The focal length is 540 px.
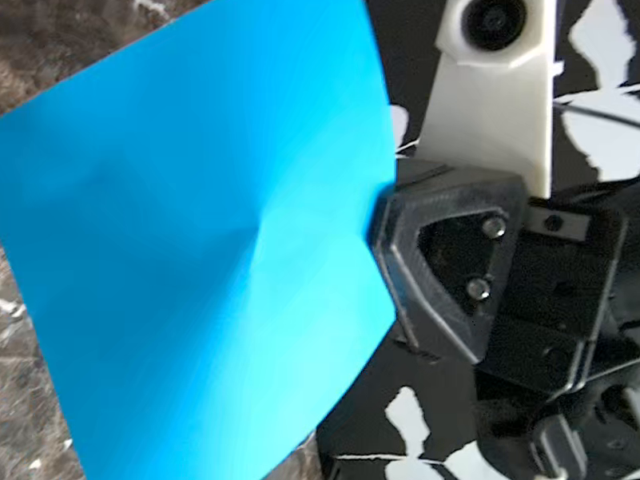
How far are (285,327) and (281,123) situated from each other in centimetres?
4.8

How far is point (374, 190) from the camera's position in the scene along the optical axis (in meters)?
0.156

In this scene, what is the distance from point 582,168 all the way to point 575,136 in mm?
35

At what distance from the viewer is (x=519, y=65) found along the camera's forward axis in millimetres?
215

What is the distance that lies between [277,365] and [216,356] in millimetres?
19

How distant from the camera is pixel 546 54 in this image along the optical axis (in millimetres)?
215

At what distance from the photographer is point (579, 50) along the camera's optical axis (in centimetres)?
72.9

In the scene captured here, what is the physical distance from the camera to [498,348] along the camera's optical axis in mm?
220

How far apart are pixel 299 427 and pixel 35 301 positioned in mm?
79

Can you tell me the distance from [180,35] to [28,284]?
59 millimetres

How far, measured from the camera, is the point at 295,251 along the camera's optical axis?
138mm

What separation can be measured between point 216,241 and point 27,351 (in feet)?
0.703

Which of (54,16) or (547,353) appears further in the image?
(54,16)

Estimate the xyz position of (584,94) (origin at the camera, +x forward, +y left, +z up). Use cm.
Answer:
(73.4, -27.7, 15.6)

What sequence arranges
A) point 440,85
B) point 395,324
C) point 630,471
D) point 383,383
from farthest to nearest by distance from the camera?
point 383,383, point 630,471, point 440,85, point 395,324

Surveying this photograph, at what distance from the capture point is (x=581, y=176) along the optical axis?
2.443 feet

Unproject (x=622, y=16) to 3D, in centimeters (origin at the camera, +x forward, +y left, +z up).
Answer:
(71.7, -30.6, 23.1)

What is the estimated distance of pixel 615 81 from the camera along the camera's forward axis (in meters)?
0.726

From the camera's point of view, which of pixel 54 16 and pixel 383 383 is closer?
pixel 54 16

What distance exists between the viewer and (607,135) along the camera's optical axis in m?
0.735

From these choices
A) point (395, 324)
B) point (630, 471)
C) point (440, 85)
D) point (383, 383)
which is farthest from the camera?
point (383, 383)

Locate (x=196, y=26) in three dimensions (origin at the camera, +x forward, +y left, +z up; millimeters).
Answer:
(111, 26, 43)

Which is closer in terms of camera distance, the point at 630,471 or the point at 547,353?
the point at 547,353
